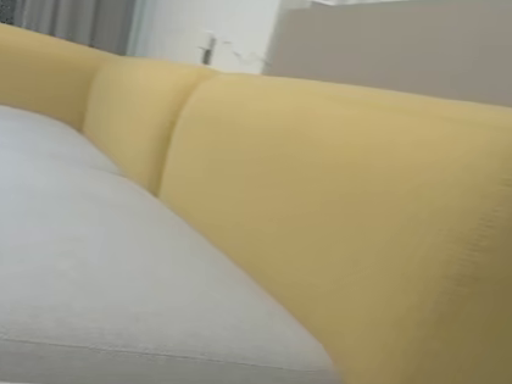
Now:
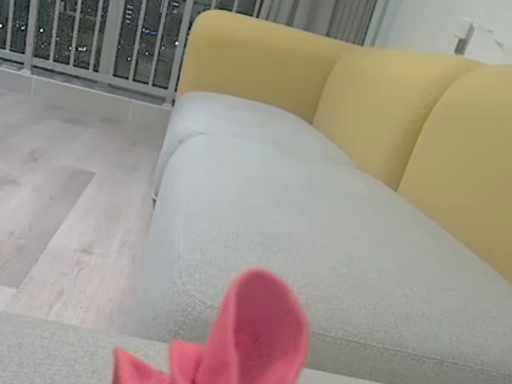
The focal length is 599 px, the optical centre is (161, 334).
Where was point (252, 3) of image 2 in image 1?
[12, 10]
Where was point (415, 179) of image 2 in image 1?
[171, 184]
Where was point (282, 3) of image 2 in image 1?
[41, 11]
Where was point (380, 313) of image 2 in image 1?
[113, 317]
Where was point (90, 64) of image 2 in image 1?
out of view
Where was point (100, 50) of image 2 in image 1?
out of view
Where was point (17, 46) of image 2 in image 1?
out of view
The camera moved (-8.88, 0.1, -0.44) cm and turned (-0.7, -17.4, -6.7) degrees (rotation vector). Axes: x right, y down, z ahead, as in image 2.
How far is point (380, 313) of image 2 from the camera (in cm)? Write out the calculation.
Match in image 1: (113, 317)
Lens distortion: small
With the camera's turn undone = (113, 317) rotated by (0.7, 17.4, 6.7) degrees = (300, 314)
Disparity in x = 300 − 380 = -80 px
Pixels from centre = 300 − 161 = 139 px
Depth = (focal length × move right − pixels from centre × move ahead) / disparity = (599 × (-8.88) − 139 × (-0.44)) / (-80) = (-5319.12 − (-61.16)) / (-80) = -5257.96 / (-80) = 65.7 cm
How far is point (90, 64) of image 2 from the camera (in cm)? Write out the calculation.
Match in image 1: out of view, so can't triangulate
Estimated depth ≈ 319.1 cm
